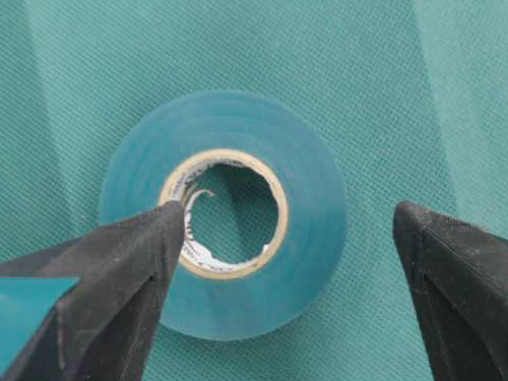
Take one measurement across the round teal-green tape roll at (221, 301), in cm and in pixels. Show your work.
Real size: about 7.0 cm
Edges: (165, 105), (294, 317)
Size in pixels = sqrt((294 - 165)^2 + (317 - 105)^2) = 248 px
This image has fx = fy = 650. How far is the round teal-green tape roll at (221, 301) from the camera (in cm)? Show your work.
Distance from the camera = focal length * real size / size in pixels = 650 * 7.0 / 248 = 18.3 cm
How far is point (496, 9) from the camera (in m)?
0.195
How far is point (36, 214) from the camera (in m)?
0.202
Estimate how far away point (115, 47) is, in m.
0.202
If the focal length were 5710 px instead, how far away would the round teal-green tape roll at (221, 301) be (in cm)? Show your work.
Distance from the camera = focal length * real size / size in pixels = 5710 * 7.0 / 248 = 161.2 cm
